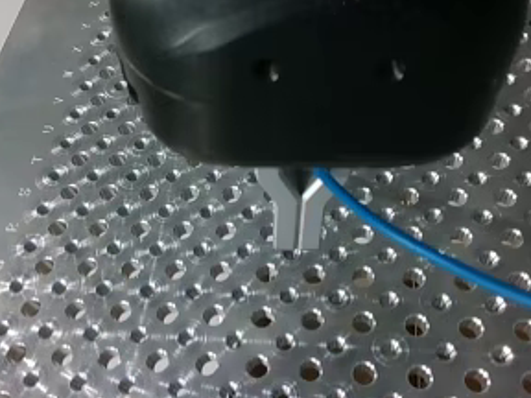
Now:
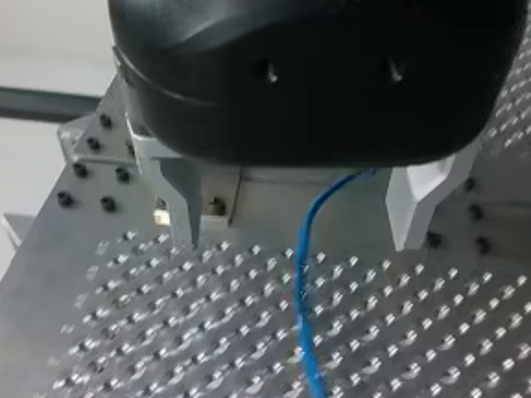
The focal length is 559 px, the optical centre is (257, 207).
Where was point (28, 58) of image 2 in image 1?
out of view
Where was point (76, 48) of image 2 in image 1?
out of view
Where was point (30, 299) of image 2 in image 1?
out of view
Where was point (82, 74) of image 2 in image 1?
out of view
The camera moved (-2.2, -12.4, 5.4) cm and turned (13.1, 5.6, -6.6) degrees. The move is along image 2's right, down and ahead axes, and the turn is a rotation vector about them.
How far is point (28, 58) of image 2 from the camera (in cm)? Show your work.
Same point in image 1: out of view, so can't triangulate
Depth by eye ≈ 175.6 cm
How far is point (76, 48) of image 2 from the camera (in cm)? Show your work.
Same point in image 1: out of view, so can't triangulate
Depth by eye ≈ 171.5 cm
